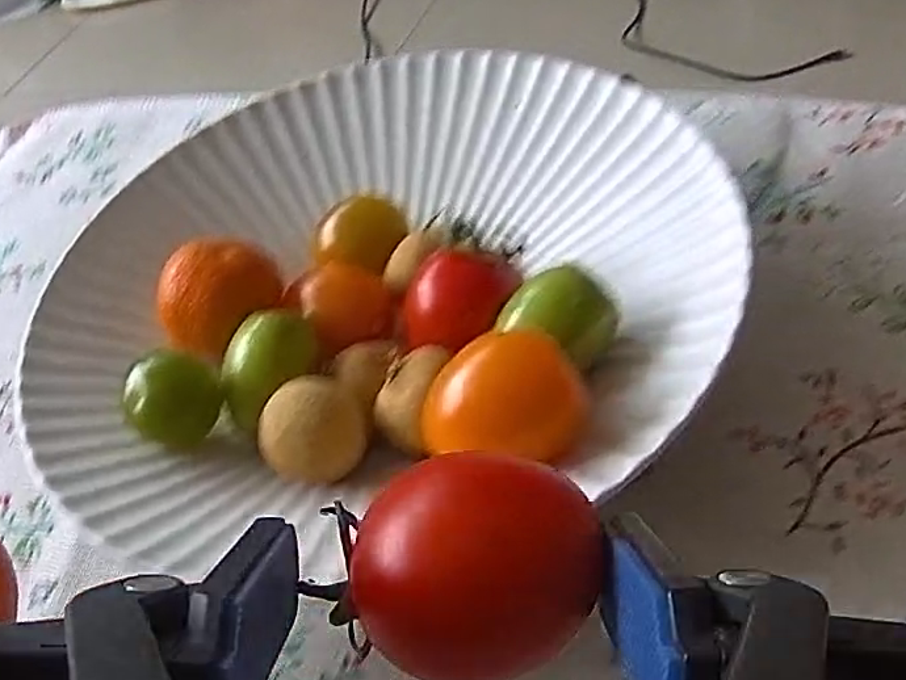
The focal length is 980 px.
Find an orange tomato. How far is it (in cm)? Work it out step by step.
Position in the image: (347, 299)
Edges: (316, 267), (370, 340)
Span in the image = √((370 - 316)² + (340 - 267)²) = 91 px
Physical span ≈ 2.6 cm
Depth = focal length · physical span / span in the image = 980 · 2.6 / 91 = 28.0 cm
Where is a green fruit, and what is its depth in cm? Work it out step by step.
Position in the image: (172, 394)
Edges: (125, 382), (219, 413)
Span in the image = √((219 - 125)² + (413 - 382)²) = 99 px
Physical span ≈ 2.6 cm
Depth = focal length · physical span / span in the image = 980 · 2.6 / 99 = 25.7 cm
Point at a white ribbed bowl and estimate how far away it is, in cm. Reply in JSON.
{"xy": [558, 156], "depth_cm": 30.2}
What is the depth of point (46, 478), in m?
0.23
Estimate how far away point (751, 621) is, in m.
0.09
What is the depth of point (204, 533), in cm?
21.8
